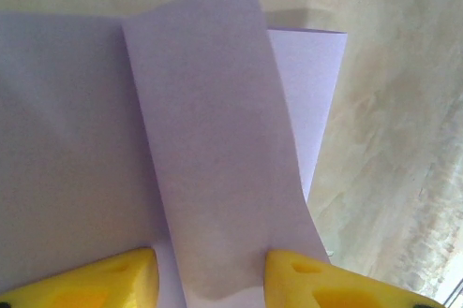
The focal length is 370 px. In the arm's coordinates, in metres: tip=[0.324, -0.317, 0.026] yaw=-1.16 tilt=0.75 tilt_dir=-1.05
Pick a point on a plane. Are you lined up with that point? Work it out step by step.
Plane: pixel (203, 120)
Where the gripper would land if it went straight down: (210, 266)
Offset right in the image ~ -0.004 m
Offset up in the image ~ 0.041 m
Image right, in the arm's axes = (cos(yaw), sin(yaw)) = (cos(-1.16), sin(-1.16)) = (0.399, -0.917)
Image up, in the arm's axes = (-sin(yaw), cos(yaw)) = (0.917, 0.399)
Move = offset right * image right + offset up * image up = -0.004 * (0.399, -0.917) + 0.041 * (0.917, 0.399) = (0.036, 0.020) m
New position = tip + move = (0.324, -0.317) + (0.036, 0.020) = (0.360, -0.297) m
Length of the move = sqrt(0.036**2 + 0.020**2) = 0.041 m
Lined up (within 0.02 m)? 0.041 >= 0.02, so no
